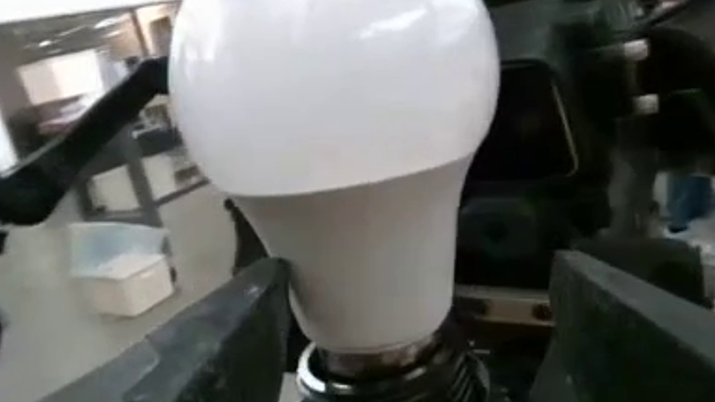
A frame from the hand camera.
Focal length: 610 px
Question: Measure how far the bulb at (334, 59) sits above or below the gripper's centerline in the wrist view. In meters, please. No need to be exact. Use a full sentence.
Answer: The up/down move of the end effector in its own frame that lines it up with the bulb at (334, 59) is 0.04 m up.

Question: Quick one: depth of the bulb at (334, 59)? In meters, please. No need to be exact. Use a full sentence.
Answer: The scene depth at the bulb at (334, 59) is 0.09 m.

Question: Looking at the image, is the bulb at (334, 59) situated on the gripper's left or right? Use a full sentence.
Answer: Aligning the TCP with the bulb at (334, 59) requires a shift to the left.

